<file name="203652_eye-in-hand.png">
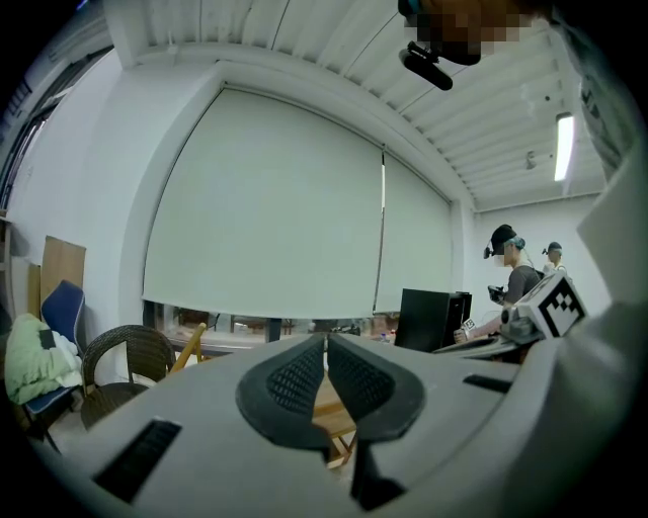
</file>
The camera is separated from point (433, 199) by 6.6 feet.
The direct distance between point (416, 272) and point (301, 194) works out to 5.1 feet.
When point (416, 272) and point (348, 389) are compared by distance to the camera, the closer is point (348, 389).
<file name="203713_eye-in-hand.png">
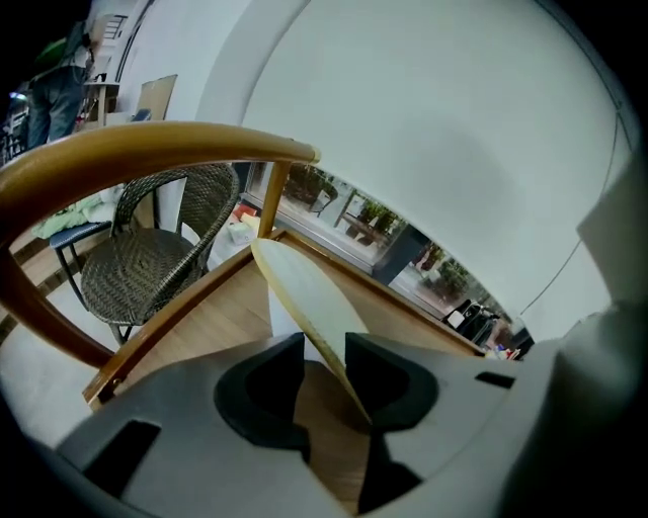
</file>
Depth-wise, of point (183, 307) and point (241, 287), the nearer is point (183, 307).
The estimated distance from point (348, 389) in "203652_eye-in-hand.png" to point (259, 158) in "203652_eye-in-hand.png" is 4.2 feet.
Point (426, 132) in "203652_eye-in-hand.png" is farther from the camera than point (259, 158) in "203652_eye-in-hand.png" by 1.6 feet.
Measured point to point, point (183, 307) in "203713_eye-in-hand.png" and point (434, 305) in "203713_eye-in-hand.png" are 3.8 feet apart.
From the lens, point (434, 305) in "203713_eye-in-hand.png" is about 2.8 feet away.
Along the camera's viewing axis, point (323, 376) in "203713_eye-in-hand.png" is 0.4 feet out.
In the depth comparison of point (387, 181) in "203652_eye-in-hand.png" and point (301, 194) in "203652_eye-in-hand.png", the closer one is point (301, 194) in "203652_eye-in-hand.png".
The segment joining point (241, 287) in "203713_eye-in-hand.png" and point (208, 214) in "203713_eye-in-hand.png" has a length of 1.4 feet.
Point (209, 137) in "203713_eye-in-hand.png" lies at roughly 0.2 feet from the camera.
